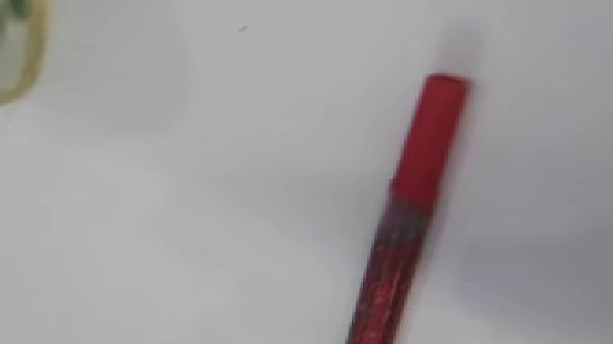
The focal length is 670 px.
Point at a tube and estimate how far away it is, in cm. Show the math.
Location: (393, 273)
Endpoints: (367, 261), (413, 275)
Size in the image = √((413 - 367)² + (275 - 261)²) = 48 px
Physical size ≈ 1.4 cm
Distance = focal length · physical size / size in the image = 670 · 1.4 / 48 = 19.5 cm
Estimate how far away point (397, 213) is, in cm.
18.3
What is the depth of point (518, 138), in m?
0.18
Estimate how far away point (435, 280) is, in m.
0.20
